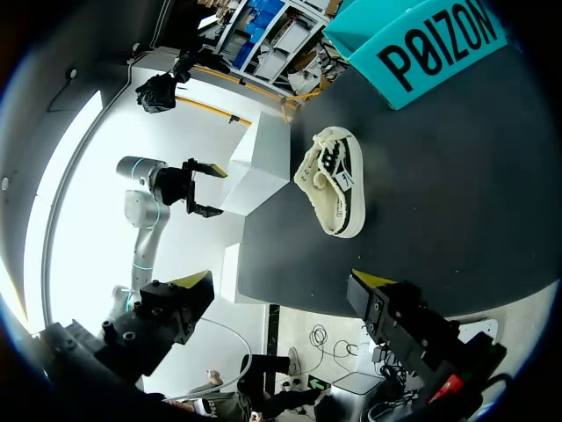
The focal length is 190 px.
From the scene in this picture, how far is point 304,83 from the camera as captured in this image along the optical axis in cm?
208.7

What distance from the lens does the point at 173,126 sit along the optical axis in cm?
160.0

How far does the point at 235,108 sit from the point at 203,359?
108.75 inches

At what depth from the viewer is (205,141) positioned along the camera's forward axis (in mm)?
1748

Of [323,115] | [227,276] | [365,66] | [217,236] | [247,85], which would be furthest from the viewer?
[247,85]

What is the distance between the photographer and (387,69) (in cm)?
20.7

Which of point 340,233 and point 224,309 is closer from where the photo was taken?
point 340,233

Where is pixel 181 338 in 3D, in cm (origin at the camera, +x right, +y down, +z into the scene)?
(-4.8, 6.1, 6.2)

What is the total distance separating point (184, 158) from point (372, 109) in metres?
1.74

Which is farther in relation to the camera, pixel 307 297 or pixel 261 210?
pixel 261 210

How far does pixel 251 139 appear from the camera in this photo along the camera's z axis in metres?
0.78

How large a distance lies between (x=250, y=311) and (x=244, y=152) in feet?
4.82

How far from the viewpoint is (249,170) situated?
54.6cm

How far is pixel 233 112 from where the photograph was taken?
6.415 feet

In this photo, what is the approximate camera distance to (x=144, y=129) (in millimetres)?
1427

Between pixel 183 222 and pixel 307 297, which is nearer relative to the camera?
pixel 307 297

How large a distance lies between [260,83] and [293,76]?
46.8 centimetres

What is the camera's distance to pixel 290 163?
0.63 meters

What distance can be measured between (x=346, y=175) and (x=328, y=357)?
4.470 feet

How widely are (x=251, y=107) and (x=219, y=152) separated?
79.2 centimetres

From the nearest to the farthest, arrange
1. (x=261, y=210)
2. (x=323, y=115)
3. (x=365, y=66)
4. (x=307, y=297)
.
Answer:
(x=365, y=66) → (x=307, y=297) → (x=323, y=115) → (x=261, y=210)

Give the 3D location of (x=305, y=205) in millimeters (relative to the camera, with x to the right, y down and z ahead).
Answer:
(61, -10, 491)

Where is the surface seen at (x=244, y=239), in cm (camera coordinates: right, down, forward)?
(-17.1, 13.9, 82.9)
